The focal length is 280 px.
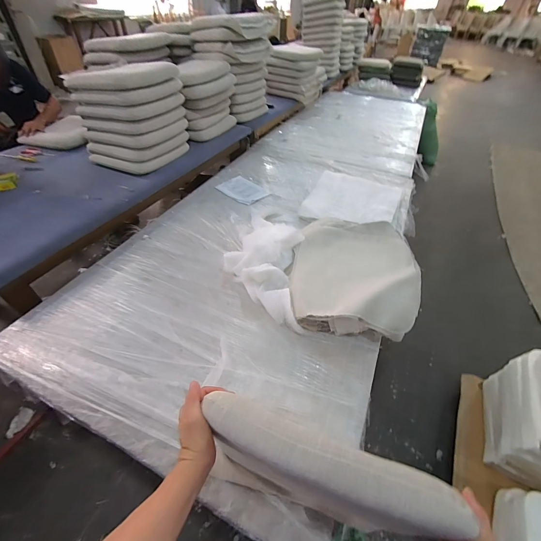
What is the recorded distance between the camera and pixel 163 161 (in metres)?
1.621

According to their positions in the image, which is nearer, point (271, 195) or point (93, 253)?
point (271, 195)

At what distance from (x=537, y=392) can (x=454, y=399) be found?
49.3 cm

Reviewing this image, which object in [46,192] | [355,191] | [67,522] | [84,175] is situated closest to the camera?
[67,522]

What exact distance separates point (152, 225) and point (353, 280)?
1.089 meters

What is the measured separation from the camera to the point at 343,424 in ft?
2.633

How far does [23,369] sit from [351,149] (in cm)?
229.5

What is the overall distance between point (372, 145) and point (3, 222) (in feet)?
7.708

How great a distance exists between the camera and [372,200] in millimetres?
1643

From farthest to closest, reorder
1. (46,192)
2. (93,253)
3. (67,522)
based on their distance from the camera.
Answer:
(93,253) > (46,192) > (67,522)

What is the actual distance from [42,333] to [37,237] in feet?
1.368

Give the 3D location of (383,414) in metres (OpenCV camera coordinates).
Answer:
(0.577, 0.734, 1.414)

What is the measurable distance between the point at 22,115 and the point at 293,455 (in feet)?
8.751

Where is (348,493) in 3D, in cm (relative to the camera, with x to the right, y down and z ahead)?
(10.9, 31.2, 38.9)

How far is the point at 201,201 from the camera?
1625 millimetres

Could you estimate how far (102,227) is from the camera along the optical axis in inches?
49.25

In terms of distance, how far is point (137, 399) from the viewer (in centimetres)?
81.5

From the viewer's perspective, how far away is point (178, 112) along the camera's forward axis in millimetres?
1602

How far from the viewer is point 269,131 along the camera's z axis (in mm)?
2434

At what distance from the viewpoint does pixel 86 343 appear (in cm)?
96.0

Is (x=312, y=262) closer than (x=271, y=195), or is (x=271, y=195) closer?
(x=312, y=262)

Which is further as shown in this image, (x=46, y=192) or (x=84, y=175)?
(x=84, y=175)

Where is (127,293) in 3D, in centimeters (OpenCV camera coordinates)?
(-58.1, 9.6, 113.3)
